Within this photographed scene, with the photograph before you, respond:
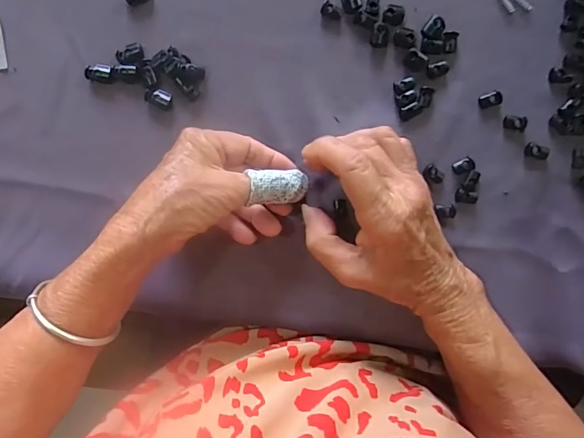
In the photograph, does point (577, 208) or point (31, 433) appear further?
point (577, 208)

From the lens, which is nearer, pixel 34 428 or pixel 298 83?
pixel 34 428

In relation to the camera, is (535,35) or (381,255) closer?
(381,255)

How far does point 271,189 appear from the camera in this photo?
0.915 feet

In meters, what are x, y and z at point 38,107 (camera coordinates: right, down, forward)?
(-0.204, -0.090, 0.313)

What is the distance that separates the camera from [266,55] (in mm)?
313

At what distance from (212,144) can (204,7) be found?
0.374 ft

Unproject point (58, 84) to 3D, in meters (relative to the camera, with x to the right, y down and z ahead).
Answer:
(-0.185, -0.106, 0.309)

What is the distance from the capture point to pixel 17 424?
0.218 metres

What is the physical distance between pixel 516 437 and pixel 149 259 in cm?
25.5

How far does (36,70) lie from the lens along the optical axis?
0.310 m

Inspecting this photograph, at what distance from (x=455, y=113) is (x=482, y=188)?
0.188 ft

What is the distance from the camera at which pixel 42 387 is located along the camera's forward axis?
22.5 cm

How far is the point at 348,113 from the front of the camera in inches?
12.26

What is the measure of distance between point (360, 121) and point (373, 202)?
0.090 m

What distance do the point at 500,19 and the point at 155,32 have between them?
0.820ft

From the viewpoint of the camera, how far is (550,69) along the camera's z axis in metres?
0.303

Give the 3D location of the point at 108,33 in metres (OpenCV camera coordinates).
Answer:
(-0.141, -0.143, 0.303)

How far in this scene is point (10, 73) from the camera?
311mm

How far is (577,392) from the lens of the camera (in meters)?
0.796

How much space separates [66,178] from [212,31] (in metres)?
0.166
